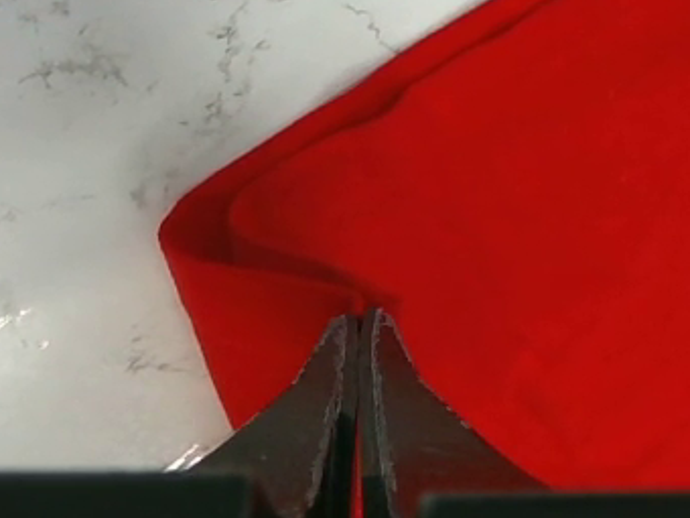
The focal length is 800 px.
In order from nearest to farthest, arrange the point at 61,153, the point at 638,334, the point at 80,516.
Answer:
the point at 80,516 < the point at 61,153 < the point at 638,334

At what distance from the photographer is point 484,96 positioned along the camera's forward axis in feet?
0.673

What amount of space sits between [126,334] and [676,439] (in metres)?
0.219

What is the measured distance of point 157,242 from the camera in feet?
0.578

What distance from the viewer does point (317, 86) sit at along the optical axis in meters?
0.183

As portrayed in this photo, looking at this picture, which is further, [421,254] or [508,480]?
[421,254]

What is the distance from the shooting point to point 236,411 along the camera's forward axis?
0.200 m

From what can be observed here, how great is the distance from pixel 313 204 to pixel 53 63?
2.61 inches

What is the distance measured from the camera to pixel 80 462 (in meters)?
0.184

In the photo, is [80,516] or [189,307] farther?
[189,307]

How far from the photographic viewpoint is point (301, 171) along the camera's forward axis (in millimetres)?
187

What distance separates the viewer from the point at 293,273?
7.71 inches

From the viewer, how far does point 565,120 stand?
0.727ft

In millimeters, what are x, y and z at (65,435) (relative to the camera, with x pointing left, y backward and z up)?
(63, -180, -40)

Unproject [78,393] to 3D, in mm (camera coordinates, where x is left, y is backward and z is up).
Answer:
(59, -178, -30)

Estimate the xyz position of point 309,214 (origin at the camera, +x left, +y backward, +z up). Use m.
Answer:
(0.009, -0.192, 0.011)

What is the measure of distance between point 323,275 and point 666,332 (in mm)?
146

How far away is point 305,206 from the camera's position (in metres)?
0.191

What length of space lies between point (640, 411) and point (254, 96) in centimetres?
19.0

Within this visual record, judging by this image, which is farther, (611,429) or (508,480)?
(611,429)

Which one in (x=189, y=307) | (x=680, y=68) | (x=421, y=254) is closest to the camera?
(x=189, y=307)

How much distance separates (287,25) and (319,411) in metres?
0.105
